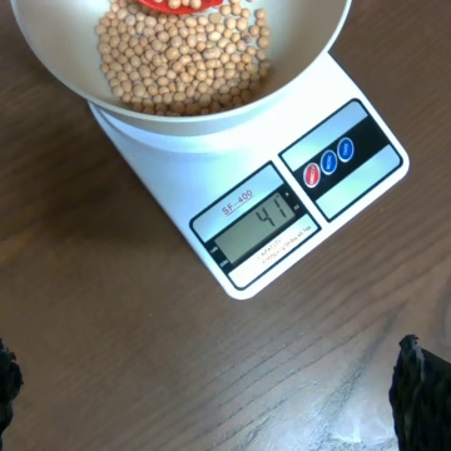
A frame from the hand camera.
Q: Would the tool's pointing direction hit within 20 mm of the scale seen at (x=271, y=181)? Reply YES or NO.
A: NO
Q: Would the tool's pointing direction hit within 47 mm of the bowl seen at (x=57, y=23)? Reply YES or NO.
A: NO
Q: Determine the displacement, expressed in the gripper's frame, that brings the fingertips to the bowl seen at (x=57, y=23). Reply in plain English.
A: In the end effector's own frame, reaching the bowl seen at (x=57, y=23) takes a move of 84 mm left, 75 mm up and 180 mm forward.
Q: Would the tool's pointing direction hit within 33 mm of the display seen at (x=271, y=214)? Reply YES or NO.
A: NO
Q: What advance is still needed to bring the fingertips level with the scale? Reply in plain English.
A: Estimated 176 mm.
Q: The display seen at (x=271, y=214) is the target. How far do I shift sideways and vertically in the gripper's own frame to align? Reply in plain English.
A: It's 40 mm right and 35 mm down in the gripper's frame.
